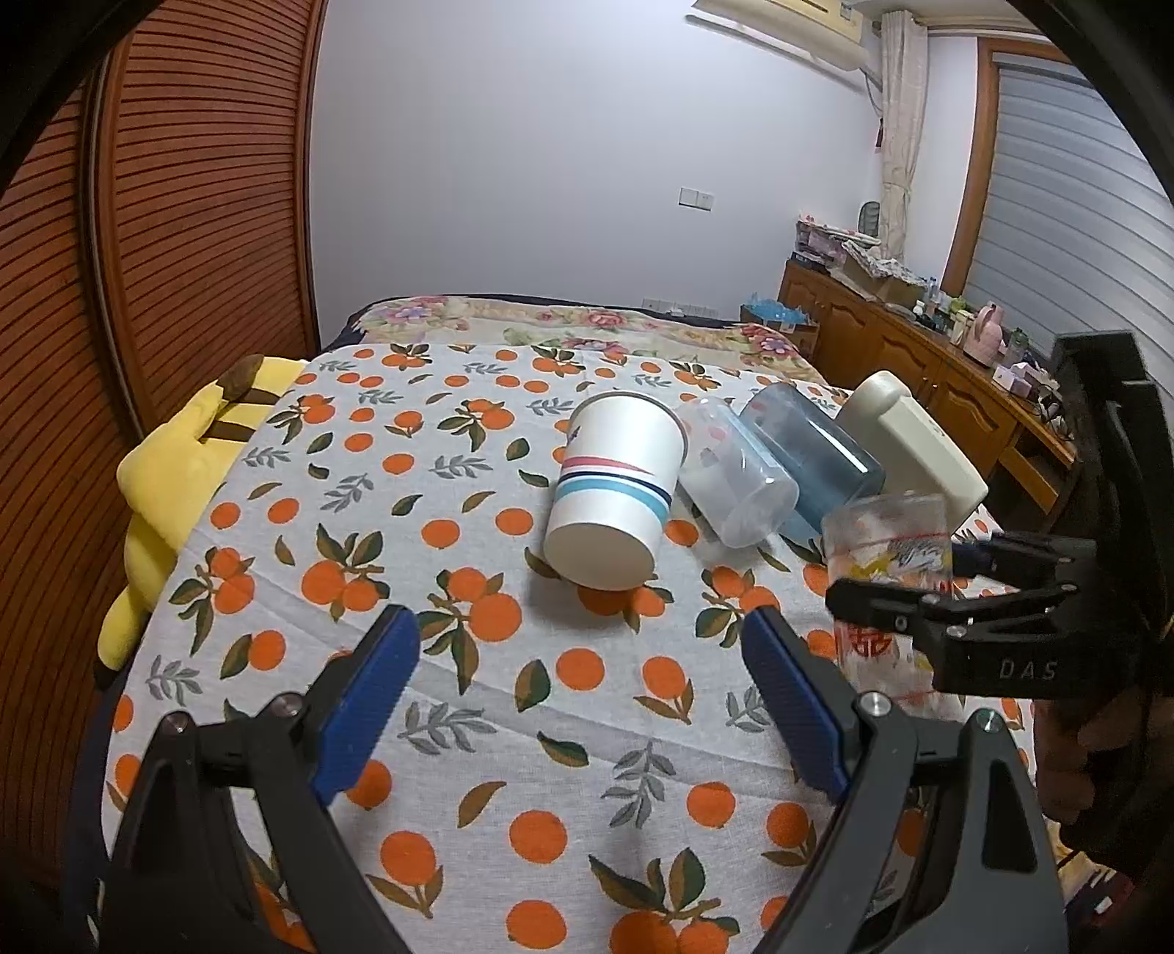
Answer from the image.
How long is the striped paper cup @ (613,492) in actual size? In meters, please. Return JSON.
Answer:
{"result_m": 0.105}
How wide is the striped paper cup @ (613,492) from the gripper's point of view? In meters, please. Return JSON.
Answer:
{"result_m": 0.055}
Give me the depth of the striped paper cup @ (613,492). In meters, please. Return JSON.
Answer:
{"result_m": 0.197}
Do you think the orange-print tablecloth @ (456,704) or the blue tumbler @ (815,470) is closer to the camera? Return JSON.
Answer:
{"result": "orange-print tablecloth"}
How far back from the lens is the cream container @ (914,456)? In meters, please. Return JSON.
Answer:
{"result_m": 0.271}
